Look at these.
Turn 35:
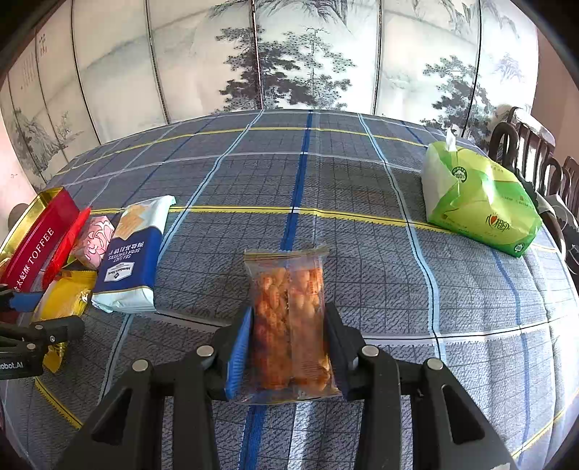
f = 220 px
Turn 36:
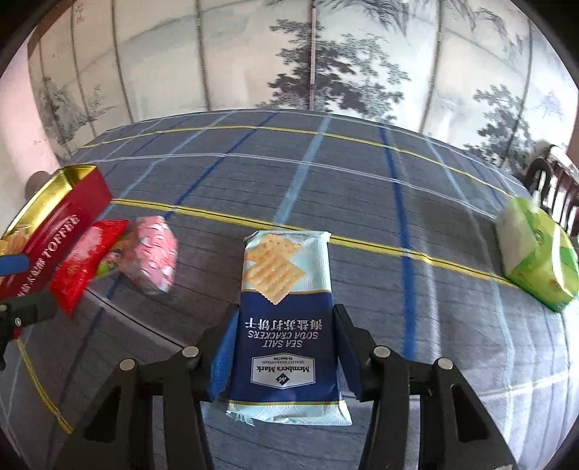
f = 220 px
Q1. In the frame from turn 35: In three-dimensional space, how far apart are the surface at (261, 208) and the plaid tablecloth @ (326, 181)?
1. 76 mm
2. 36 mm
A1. 1

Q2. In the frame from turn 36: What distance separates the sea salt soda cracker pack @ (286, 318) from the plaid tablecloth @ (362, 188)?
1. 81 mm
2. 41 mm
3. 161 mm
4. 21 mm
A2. 3

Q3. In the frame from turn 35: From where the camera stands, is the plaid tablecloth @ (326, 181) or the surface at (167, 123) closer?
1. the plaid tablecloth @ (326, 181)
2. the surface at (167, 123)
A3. 1

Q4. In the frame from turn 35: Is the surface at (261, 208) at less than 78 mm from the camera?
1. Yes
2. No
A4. 2

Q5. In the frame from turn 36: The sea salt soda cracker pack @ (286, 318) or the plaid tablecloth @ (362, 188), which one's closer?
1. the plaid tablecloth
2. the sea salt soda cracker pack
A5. 2

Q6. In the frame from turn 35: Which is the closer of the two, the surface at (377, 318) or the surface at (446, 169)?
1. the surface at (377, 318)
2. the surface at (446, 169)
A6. 1

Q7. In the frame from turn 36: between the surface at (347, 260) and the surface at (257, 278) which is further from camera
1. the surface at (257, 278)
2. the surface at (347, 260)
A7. 2

